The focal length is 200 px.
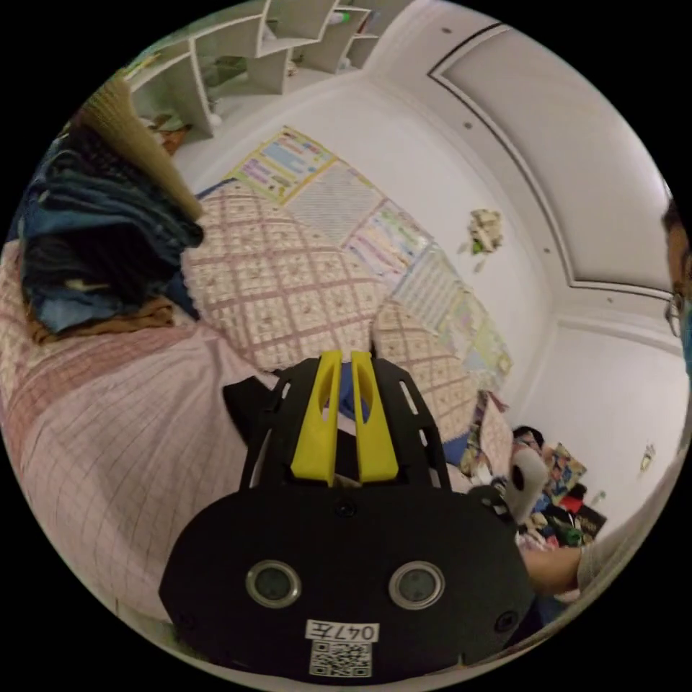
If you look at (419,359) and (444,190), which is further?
(444,190)

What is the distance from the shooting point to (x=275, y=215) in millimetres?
1112

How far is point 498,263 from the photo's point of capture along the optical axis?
2.44m

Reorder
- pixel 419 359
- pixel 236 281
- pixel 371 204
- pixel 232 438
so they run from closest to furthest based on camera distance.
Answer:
pixel 232 438 → pixel 236 281 → pixel 419 359 → pixel 371 204

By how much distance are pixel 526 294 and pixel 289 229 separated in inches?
160.37

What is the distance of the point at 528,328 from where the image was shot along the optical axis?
303.6cm

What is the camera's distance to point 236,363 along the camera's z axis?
0.84 meters

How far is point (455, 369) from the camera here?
1.81 metres

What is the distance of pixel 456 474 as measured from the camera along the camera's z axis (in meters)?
1.63

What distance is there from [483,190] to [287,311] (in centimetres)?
342.9

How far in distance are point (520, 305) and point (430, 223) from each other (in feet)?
7.78

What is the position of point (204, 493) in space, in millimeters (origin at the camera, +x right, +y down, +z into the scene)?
(-283, 278, 274)

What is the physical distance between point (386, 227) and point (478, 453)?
9.107 feet

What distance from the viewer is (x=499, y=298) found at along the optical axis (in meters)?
2.59

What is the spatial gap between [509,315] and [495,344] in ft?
1.92

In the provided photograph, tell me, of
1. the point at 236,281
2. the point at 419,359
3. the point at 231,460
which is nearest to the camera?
the point at 231,460

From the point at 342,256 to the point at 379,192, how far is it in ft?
4.11

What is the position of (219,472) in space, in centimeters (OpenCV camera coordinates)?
(-28.6, 26.7, 34.3)

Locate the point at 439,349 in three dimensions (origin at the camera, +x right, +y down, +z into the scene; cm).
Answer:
(80.0, -1.9, 168.9)

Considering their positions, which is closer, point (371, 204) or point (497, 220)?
point (371, 204)

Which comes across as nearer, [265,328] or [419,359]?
[265,328]

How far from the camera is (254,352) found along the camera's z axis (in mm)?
984

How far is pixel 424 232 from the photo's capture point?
2.04 metres
